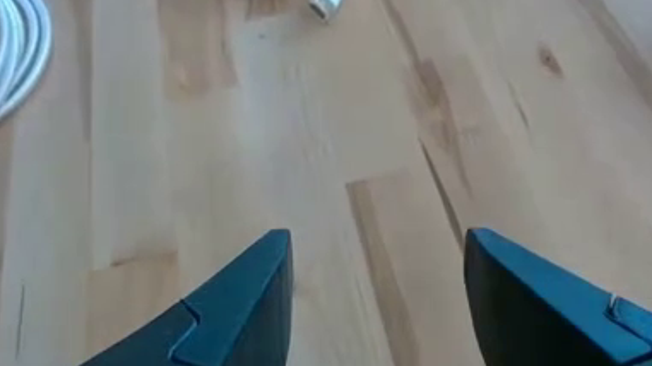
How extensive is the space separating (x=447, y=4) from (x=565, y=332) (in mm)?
292

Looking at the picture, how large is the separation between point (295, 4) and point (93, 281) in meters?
0.198

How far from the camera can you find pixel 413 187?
272 millimetres

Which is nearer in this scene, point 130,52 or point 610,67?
point 610,67

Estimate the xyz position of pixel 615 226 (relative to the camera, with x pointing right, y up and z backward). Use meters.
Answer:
(0.132, -0.020, -0.250)

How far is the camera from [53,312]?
0.263 m

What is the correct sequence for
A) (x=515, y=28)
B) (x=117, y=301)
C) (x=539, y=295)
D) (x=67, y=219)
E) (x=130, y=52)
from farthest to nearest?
(x=130, y=52) > (x=515, y=28) > (x=67, y=219) > (x=117, y=301) > (x=539, y=295)

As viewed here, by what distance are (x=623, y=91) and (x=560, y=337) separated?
25.7 centimetres

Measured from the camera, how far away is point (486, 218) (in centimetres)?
26.0

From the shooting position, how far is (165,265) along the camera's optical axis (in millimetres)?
268

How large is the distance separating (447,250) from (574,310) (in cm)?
18.6

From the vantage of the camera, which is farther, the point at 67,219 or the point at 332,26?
the point at 332,26

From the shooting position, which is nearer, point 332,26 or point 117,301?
point 117,301

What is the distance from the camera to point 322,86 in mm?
310

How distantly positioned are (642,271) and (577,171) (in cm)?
5.4

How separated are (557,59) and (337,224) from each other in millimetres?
153

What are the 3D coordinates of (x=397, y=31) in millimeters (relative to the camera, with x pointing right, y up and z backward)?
(43, 89, -323)

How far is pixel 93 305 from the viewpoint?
0.862 feet

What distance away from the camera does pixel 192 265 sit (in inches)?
10.49

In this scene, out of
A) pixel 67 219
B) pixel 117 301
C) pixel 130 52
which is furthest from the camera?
pixel 130 52

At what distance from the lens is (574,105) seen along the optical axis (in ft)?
0.931

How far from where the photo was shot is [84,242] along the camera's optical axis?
11.01 inches

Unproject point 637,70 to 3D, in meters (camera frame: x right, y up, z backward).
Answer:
(0.167, 0.060, -0.289)
